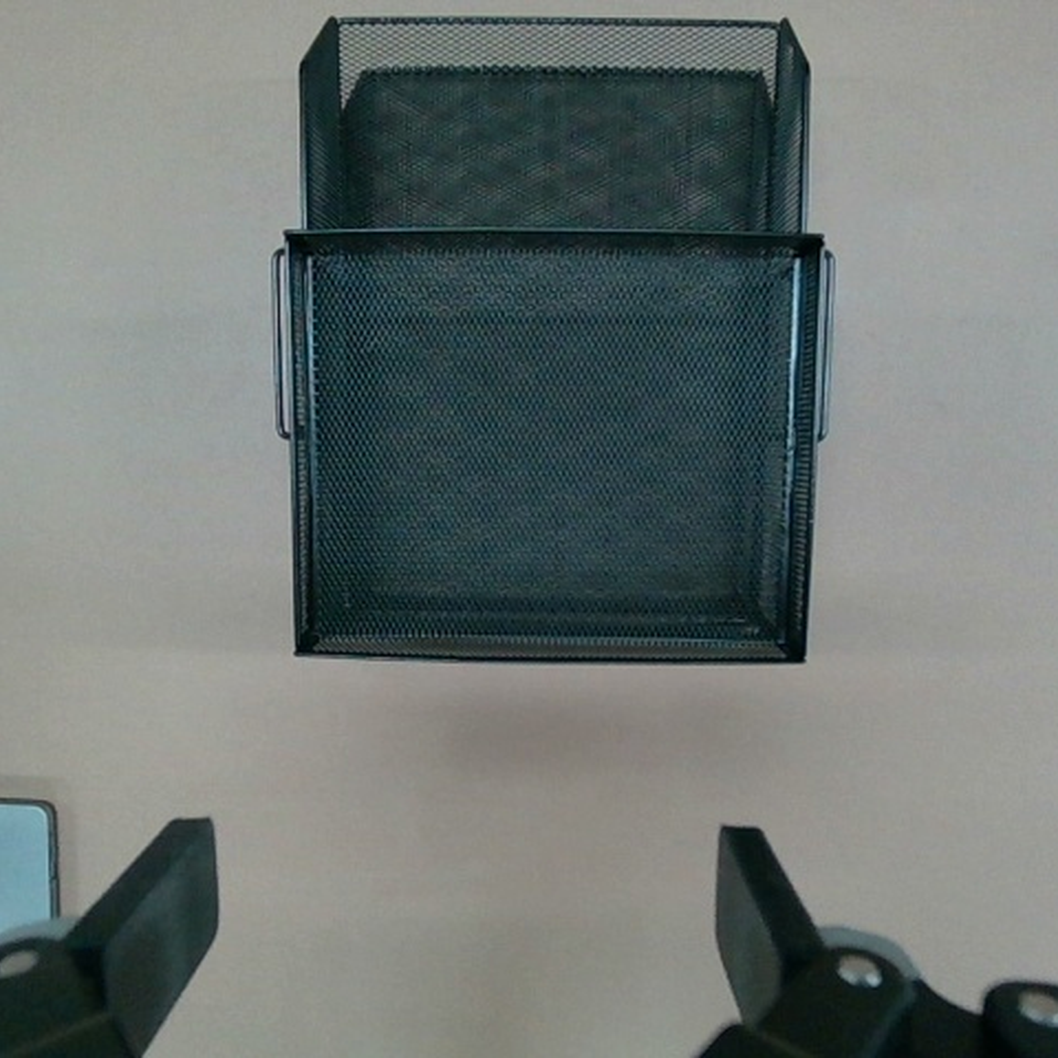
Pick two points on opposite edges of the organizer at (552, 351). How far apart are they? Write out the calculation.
Physical size: about 26.0 cm
Edges: (276, 340), (825, 340)
Size in the image = 825 - 276 = 549 px
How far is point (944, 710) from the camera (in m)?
0.56
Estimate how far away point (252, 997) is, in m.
0.59
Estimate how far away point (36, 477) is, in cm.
55.8
